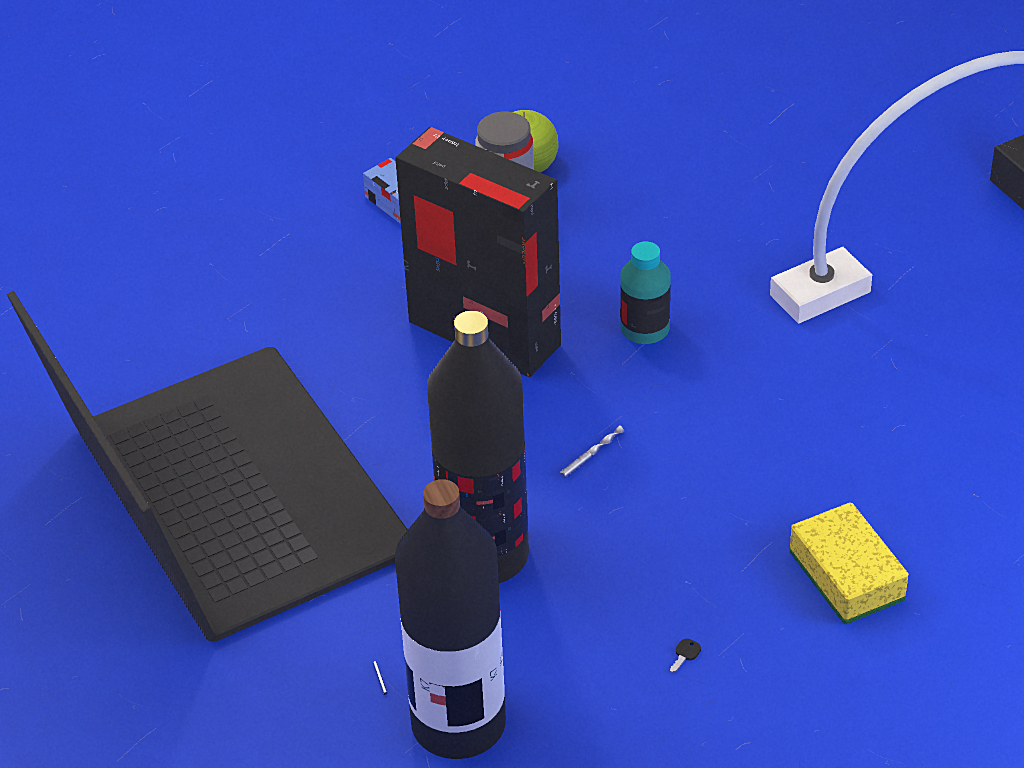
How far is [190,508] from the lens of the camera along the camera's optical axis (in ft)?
7.932

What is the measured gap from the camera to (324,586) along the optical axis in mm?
2342

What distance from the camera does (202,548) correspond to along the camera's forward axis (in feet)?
7.810

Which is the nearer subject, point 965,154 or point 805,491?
point 805,491

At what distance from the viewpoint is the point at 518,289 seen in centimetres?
247.1

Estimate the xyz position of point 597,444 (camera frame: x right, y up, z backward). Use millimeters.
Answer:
(87, -62, -2470)

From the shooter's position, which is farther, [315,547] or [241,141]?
[241,141]

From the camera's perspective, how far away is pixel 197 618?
7.460 feet

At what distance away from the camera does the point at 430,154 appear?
2.458 metres

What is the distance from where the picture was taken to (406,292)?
2589mm

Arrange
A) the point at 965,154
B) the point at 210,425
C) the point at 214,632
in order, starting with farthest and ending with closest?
the point at 965,154, the point at 210,425, the point at 214,632

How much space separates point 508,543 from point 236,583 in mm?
269

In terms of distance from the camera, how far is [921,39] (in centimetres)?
295.2

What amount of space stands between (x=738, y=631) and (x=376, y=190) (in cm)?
73.4

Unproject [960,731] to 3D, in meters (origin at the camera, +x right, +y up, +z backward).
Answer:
(0.410, -0.318, -2.209)

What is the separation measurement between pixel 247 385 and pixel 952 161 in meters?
0.863

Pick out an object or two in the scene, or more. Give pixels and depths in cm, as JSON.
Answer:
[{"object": "laptop", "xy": [237, 487], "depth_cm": 243.6}, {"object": "bottle", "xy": [451, 627], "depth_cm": 207.2}]

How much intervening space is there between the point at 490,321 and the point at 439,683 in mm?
523
